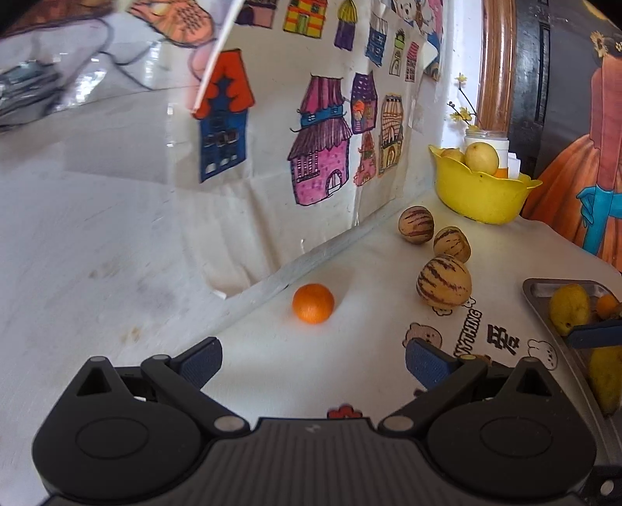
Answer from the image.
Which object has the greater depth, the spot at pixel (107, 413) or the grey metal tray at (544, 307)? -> grey metal tray at (544, 307)
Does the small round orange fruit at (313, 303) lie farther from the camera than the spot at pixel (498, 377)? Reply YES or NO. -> YES.
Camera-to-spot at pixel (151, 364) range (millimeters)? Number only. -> 84
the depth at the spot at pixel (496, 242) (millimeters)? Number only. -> 381
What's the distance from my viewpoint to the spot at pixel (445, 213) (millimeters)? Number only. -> 451
